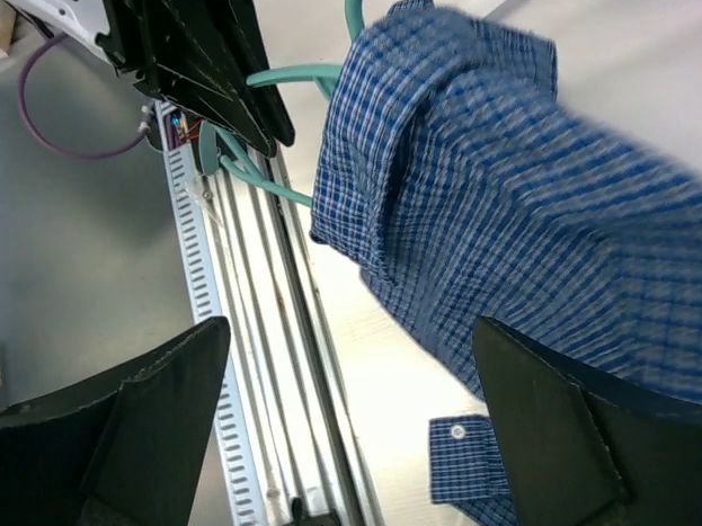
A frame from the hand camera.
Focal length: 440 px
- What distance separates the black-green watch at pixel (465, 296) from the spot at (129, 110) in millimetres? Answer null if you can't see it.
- null
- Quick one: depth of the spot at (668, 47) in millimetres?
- 404 millimeters
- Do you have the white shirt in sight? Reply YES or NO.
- NO
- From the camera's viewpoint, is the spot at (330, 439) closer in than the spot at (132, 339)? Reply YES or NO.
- YES
